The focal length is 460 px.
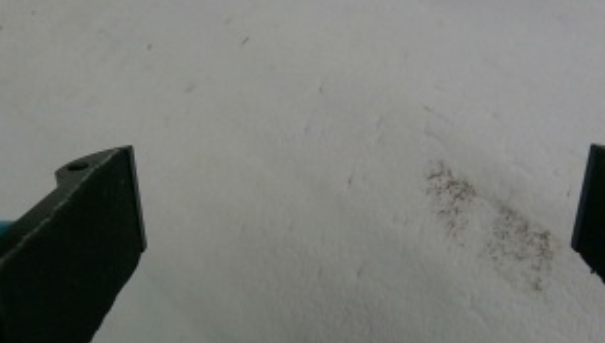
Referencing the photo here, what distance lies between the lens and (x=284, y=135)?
180 mm

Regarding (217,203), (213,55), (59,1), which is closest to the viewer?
(217,203)

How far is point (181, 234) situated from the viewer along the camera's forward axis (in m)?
0.170

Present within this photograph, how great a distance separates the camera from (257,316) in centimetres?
15.6

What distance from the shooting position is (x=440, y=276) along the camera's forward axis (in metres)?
0.155

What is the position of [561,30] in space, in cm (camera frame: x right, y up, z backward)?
(10.9, 5.9, -18.6)

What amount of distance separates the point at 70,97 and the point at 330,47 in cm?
11.5

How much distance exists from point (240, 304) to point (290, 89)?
0.086 m

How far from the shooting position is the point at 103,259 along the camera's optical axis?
8.0 cm

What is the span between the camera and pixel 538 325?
0.146 meters

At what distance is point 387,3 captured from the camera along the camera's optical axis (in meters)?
0.200

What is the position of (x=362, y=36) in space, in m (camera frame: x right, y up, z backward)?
(0.026, 0.058, -0.195)

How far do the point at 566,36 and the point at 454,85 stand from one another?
0.174 ft

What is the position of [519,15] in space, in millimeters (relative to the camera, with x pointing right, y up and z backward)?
(94, 67, -191)

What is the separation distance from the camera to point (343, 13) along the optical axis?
7.89 inches

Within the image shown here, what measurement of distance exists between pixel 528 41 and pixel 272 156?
117 millimetres

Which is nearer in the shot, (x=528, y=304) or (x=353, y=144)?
(x=528, y=304)

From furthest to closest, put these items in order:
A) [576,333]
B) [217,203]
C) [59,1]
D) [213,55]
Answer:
[59,1]
[213,55]
[217,203]
[576,333]

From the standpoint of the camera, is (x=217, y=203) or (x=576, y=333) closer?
(x=576, y=333)

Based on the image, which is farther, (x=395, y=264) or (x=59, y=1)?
(x=59, y=1)

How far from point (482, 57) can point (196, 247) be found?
136 millimetres

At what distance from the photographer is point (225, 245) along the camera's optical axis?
0.166 meters
